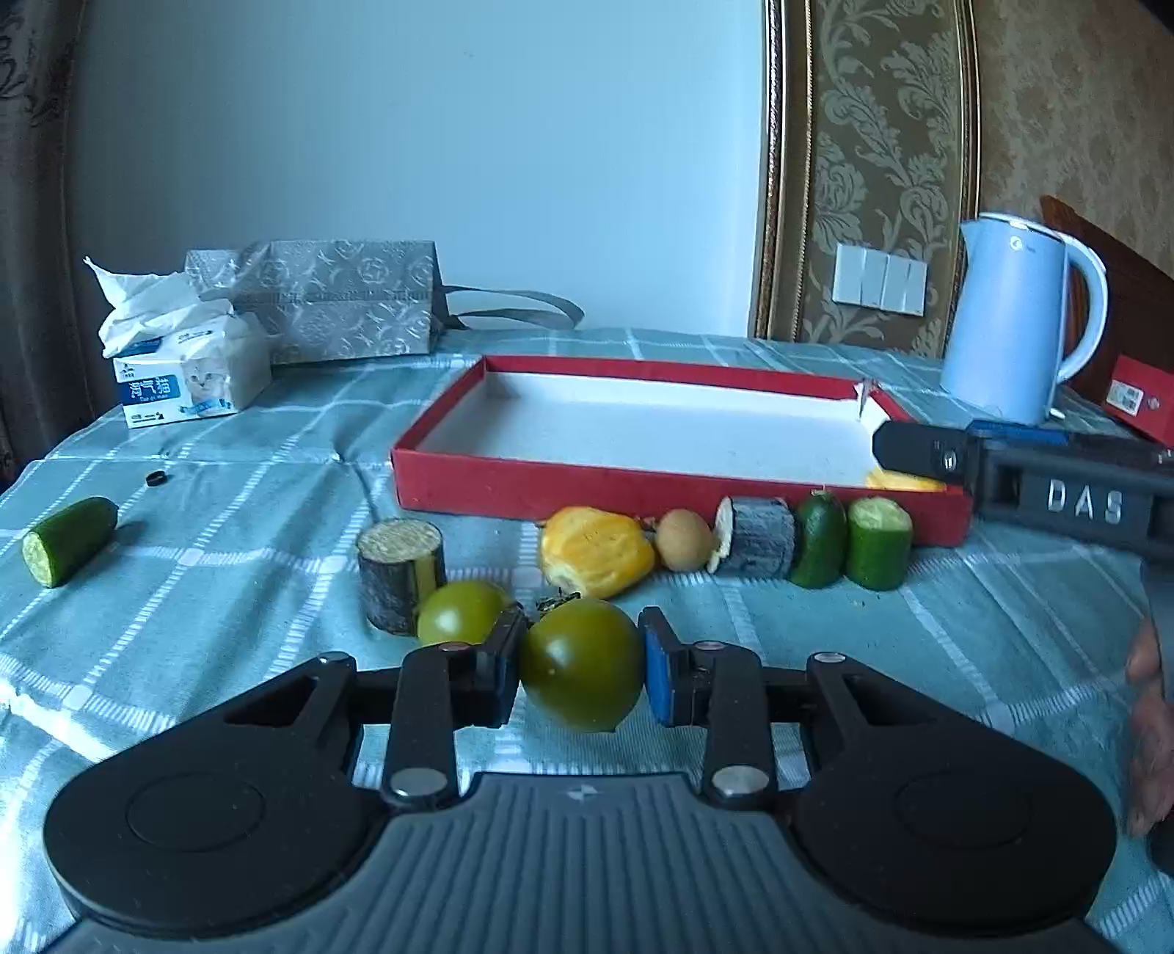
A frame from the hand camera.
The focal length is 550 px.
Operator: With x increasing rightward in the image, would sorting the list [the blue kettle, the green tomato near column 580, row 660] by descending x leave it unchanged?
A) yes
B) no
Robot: A
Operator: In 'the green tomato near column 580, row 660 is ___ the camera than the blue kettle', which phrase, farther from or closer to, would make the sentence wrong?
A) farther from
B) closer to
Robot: A
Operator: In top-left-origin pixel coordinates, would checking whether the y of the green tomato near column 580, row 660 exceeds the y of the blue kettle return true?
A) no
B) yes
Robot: B
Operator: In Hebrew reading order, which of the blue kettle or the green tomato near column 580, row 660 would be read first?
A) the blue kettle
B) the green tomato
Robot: A
